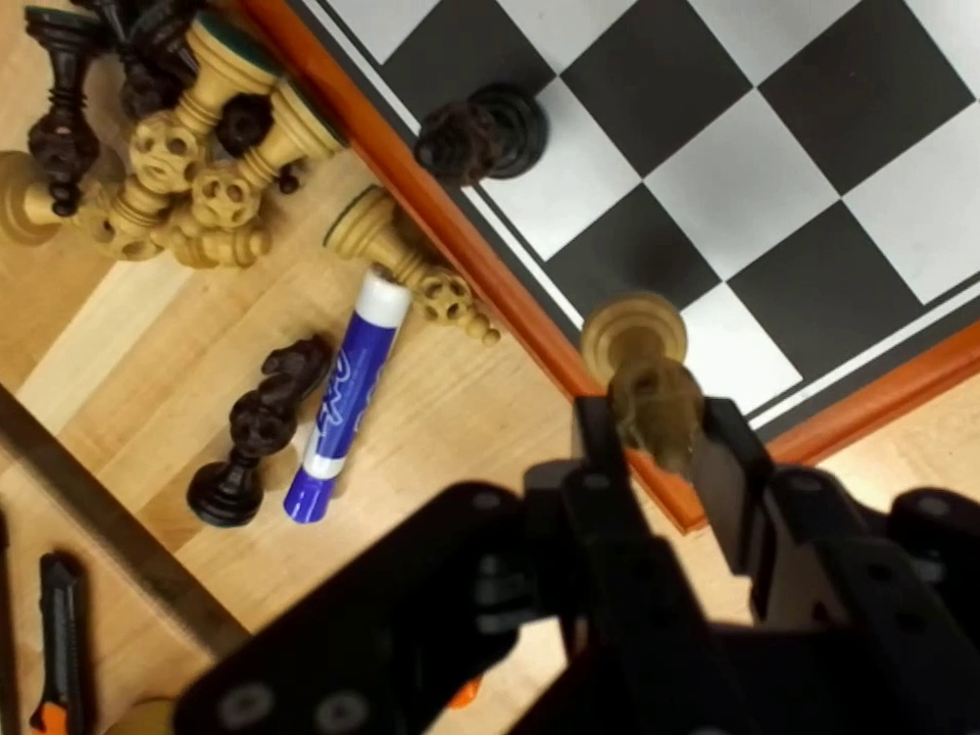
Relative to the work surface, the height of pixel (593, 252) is 1.8 cm.
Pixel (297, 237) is 0.0 cm above the work surface.
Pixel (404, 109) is 1.9 cm above the work surface.
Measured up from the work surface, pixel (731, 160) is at 1.9 cm.
